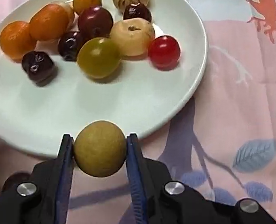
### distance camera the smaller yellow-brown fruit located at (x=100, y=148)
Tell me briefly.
Roughly 107 millimetres from the viewpoint.

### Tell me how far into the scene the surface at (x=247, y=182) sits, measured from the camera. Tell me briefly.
Estimated at 185 millimetres.

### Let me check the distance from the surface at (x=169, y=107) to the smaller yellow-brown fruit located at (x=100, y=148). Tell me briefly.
About 101 millimetres, straight-line.

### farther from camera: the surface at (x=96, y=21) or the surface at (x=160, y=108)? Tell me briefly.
The surface at (x=96, y=21) is further.

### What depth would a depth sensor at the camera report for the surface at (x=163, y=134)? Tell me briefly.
Around 212 millimetres.

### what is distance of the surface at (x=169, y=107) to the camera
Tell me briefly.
197 millimetres, roughly.

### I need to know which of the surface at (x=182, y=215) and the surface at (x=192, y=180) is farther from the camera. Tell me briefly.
It would be the surface at (x=192, y=180).

